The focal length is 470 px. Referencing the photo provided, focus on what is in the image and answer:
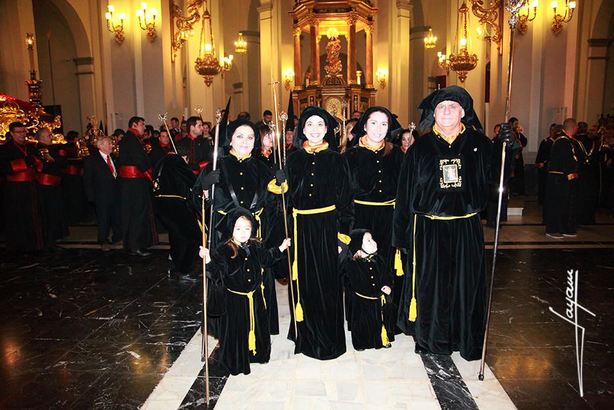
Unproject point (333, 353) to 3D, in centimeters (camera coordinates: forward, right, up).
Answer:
(402, 23, -128)

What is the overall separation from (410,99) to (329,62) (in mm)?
6564

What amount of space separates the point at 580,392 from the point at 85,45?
18.9 metres

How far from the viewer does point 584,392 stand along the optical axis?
3438 millimetres

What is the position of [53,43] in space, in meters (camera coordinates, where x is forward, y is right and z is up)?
(19.73, -10.74, 6.86)

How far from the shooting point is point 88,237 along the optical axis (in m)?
9.16

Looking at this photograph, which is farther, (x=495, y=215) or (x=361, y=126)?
(x=495, y=215)

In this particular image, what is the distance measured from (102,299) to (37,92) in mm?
8480

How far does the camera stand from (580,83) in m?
16.4

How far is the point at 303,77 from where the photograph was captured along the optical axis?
28.8 meters

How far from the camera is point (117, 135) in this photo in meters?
10.6

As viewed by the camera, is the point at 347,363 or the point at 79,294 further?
the point at 79,294

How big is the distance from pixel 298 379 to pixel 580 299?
362 cm

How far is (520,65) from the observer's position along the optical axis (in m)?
12.4

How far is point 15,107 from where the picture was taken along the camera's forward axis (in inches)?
412

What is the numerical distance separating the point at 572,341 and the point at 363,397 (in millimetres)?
2229

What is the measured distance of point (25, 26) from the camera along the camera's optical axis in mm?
12805

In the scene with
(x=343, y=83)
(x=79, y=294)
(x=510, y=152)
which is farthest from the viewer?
(x=343, y=83)

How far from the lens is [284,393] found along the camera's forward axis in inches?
137

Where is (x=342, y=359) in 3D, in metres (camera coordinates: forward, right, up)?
(4.02, 0.31, -1.33)

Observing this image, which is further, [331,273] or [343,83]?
[343,83]

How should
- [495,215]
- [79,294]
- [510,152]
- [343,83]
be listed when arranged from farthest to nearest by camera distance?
[343,83] → [495,215] → [79,294] → [510,152]

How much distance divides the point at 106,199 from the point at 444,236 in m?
6.27
